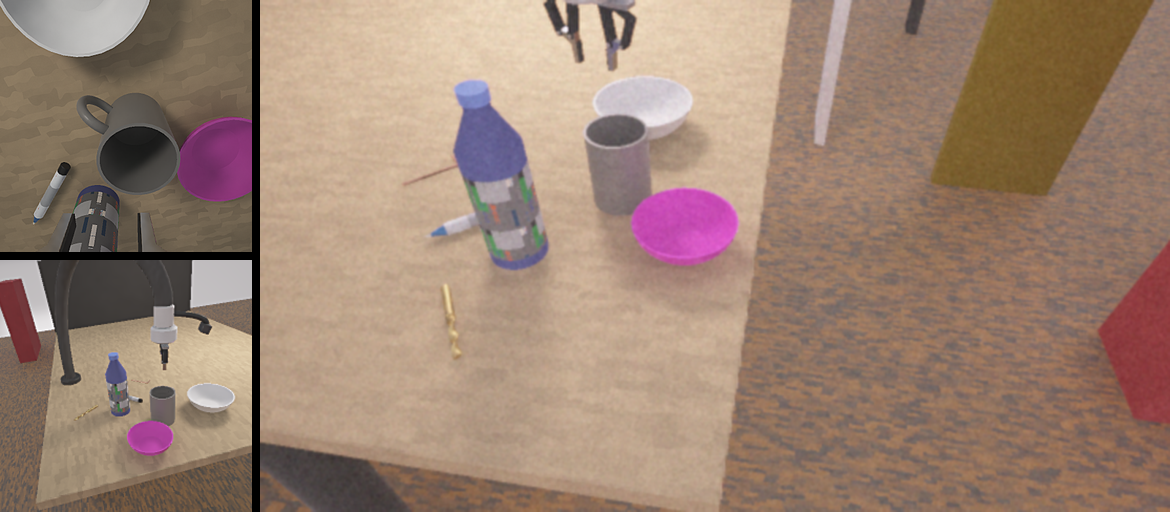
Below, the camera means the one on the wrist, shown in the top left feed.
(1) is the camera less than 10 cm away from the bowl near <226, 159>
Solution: No.
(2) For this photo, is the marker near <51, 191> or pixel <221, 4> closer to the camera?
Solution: Pixel <221, 4>.
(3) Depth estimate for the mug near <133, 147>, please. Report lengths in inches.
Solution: 11.4 in.
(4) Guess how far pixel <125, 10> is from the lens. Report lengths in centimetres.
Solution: 22.1 cm.
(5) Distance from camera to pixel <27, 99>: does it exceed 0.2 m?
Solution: Yes.
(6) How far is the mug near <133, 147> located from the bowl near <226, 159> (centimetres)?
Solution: 13.6 cm.
